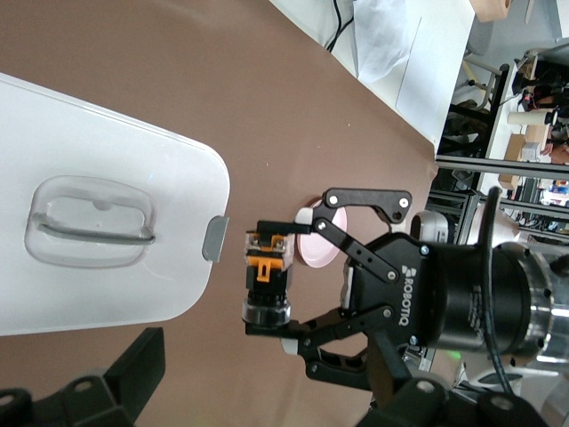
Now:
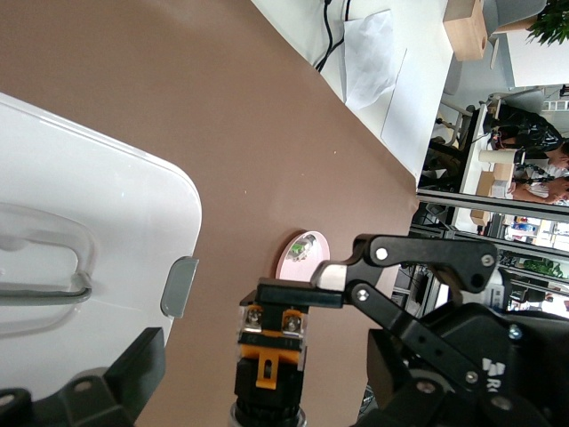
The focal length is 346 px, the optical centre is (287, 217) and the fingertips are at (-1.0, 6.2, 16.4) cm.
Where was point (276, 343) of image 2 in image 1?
[268, 255]
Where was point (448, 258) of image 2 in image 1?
[377, 201]
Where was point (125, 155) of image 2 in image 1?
[169, 140]
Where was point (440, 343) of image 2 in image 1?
[371, 255]
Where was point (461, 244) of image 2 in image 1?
[385, 192]
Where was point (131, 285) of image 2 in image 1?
[180, 236]
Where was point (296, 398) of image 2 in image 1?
[282, 289]
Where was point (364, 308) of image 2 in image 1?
[324, 234]
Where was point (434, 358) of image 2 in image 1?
[367, 263]
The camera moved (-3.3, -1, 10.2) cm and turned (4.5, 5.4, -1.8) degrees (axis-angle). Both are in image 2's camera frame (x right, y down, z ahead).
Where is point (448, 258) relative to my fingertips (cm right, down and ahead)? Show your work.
In image 1: (377, 201)
Lens distortion: small
Corrected for the turn = (377, 201) rotated by (-4.5, -5.4, 1.8) degrees = (343, 231)
Disparity in x = 343 - 448 = -105 px
Pixels from centre = 343 - 287 = 56 px
Depth = (focal length * move right - pixels from centre * move ahead) / disparity = (346 * (-3.3) - 56 * 10.2) / (-105) = (-1141.8 - 571.2) / (-105) = -1713 / (-105) = 16.3 cm
Right of the camera = (x - centre x) * depth / focal length = (448 - 287) * 16.3 / 346 = 7.6 cm
Down from the camera = (y - centre y) * depth / focal length = (258 - 217) * 16.3 / 346 = 1.9 cm
Offset = (right, down, depth) - fingertips = (7.6, 1.9, 16.3) - (-1.0, 6.2, 16.4) = (8.6, -4.3, -0.1) cm
Would closing now pinch that exact spot? no
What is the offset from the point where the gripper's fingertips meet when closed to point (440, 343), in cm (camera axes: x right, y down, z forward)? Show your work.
In image 1: (371, 255)
Lens distortion: small
Corrected for the turn = (371, 255) rotated by (-4.5, -5.4, 1.8) degrees = (336, 284)
Disparity in x = 336 - 440 = -104 px
Pixels from centre = 336 - 287 = 49 px
Depth = (focal length * move right - pixels from centre * move ahead) / disparity = (346 * (-3.3) - 49 * 10.2) / (-104) = (-1141.8 - 499.8) / (-104) = -1641.6 / (-104) = 15.8 cm
Right of the camera = (x - centre x) * depth / focal length = (440 - 287) * 15.8 / 346 = 7.0 cm
Down from the camera = (y - centre y) * depth / focal length = (343 - 217) * 15.8 / 346 = 5.8 cm
Offset = (right, down, depth) - fingertips = (7.0, 5.8, 15.8) - (-1.0, 6.2, 16.4) = (8.0, -0.4, -0.6) cm
Would closing now pinch that exact spot? no
